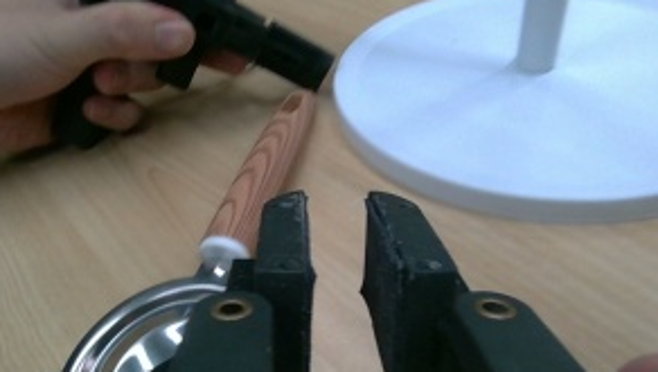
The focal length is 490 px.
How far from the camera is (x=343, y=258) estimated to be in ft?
0.625

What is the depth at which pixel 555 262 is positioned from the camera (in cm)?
17.8

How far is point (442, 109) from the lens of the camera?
24.2cm

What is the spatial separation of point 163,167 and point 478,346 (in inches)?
8.53

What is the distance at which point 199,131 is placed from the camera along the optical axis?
0.272 meters

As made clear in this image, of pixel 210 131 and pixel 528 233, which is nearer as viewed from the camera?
pixel 528 233

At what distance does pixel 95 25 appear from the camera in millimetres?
212

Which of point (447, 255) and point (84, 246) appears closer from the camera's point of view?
point (447, 255)

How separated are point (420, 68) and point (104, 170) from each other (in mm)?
178

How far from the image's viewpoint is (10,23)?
0.215 metres

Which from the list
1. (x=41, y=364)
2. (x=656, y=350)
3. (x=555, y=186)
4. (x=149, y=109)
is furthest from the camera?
(x=149, y=109)

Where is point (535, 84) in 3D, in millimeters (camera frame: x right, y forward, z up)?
(101, 249, 50)

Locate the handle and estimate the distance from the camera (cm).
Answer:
(267, 174), 20.8 cm

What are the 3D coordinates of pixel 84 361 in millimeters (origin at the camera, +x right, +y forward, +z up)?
(-76, 145, -55)

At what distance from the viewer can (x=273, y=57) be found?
26.3 centimetres

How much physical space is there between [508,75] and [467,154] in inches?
2.70

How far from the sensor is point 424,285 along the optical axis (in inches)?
2.96
